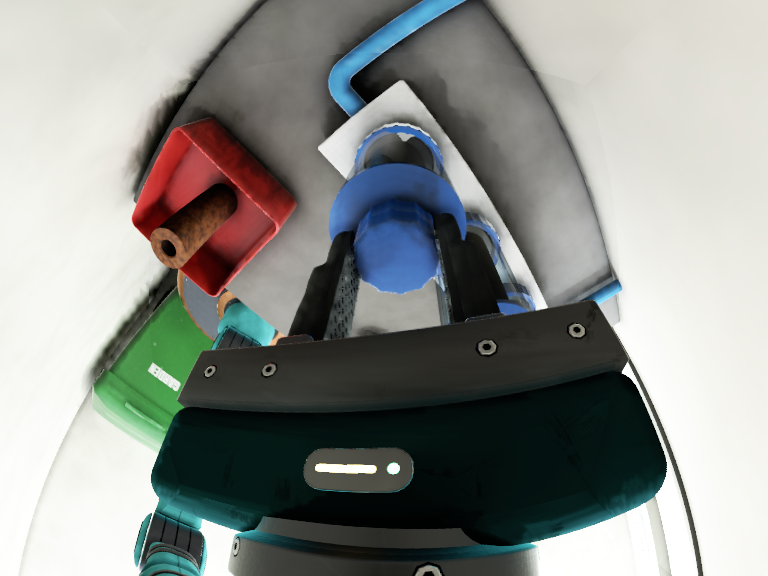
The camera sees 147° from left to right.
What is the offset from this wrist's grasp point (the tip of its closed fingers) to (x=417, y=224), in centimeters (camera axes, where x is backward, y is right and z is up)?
(2.4, 0.8, 0.2)

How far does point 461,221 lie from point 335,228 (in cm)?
6.8

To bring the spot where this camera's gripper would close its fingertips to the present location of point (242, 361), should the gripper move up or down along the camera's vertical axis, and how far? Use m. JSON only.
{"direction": "down", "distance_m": 0.044}

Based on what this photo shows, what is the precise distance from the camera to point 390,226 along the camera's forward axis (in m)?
0.127

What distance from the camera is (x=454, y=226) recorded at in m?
0.127

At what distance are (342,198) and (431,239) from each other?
0.174ft

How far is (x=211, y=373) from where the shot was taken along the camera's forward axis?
7.0cm

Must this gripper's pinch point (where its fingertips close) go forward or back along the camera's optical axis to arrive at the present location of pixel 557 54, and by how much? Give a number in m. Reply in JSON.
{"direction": "forward", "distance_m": 0.021}

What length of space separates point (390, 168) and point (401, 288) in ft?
0.196

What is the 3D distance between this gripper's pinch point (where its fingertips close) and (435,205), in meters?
0.026

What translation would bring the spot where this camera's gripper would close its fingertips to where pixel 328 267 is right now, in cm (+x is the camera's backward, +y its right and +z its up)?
(2.8, -2.9, -1.6)

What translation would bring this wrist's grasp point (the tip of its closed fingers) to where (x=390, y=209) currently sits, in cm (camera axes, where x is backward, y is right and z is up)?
(1.7, -0.3, 1.1)

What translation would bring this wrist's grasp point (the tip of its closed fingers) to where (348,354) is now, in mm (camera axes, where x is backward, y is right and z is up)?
(84, -14, -40)

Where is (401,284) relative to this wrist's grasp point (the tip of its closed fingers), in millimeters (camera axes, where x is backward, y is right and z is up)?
(5, 2, -23)

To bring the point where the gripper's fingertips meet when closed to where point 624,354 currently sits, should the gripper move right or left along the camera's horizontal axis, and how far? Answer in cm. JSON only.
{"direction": "right", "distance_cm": 4.3}

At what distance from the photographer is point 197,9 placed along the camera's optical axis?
0.480ft

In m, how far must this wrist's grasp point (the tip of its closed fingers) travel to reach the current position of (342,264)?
0.039

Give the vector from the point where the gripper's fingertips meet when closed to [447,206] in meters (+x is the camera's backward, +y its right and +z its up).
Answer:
(0.003, 0.026, 0.017)

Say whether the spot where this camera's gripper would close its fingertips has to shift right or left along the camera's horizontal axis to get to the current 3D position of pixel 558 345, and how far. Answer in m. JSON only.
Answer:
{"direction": "right", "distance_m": 0.029}

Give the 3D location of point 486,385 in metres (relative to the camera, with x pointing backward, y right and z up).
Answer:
(-0.052, 0.019, -0.018)
